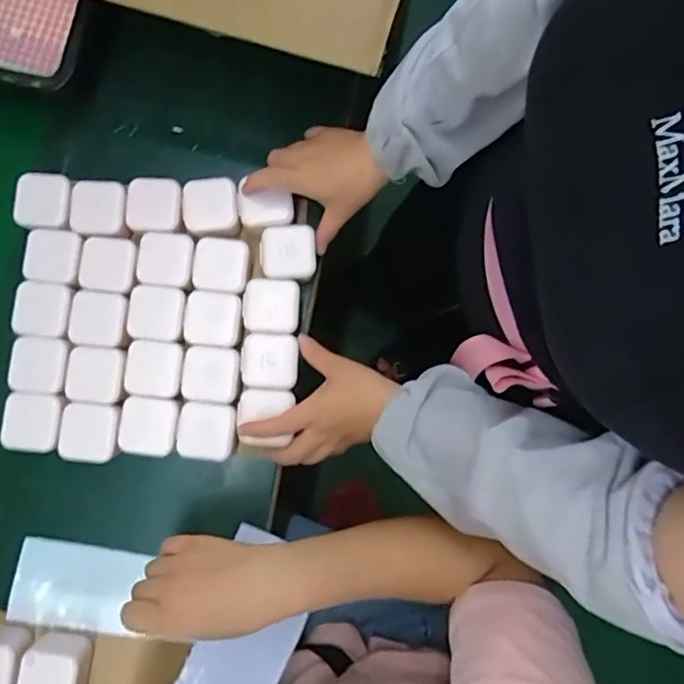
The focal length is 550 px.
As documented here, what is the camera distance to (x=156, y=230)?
0.54m

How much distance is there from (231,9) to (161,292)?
26.4cm

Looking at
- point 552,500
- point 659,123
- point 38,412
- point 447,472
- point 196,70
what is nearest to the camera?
point 659,123

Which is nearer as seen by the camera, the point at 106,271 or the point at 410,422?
the point at 410,422

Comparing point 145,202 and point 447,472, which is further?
point 145,202

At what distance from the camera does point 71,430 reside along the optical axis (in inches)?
20.42

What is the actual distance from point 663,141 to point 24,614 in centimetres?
64.4

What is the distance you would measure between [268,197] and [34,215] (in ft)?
0.78

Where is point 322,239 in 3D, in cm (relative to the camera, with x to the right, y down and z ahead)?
(-2.2, -10.7, 55.8)

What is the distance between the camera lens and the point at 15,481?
0.58m

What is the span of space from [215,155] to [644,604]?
1.772 feet

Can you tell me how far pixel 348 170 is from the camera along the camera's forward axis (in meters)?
0.50

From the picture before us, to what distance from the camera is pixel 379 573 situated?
462 millimetres

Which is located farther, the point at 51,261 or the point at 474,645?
the point at 51,261

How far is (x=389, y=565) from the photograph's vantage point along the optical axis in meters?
0.47

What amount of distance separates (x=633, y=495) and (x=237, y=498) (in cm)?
40.9

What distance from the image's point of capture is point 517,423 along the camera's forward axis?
0.41 meters

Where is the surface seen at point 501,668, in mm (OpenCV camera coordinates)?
(109, 230, 421)

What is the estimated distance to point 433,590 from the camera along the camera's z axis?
1.570ft

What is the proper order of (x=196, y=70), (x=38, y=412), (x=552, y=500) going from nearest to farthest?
(x=552, y=500), (x=38, y=412), (x=196, y=70)

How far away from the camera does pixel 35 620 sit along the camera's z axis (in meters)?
0.54

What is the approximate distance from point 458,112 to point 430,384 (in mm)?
217

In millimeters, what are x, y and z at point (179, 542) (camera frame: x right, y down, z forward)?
(-140, 168, 467)
